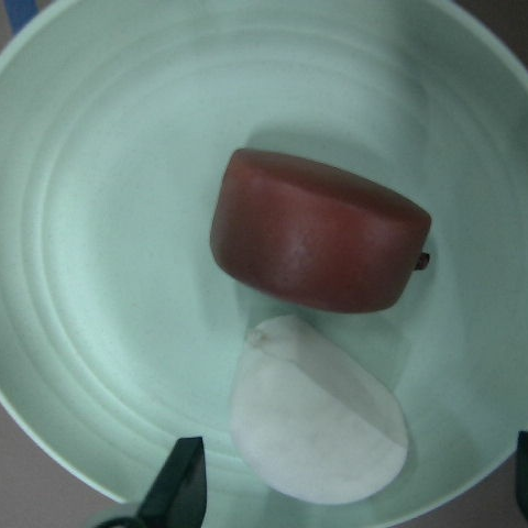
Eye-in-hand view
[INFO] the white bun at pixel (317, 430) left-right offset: left: 1.3 cm
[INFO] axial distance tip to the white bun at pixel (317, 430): 0.5 cm
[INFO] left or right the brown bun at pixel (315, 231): left
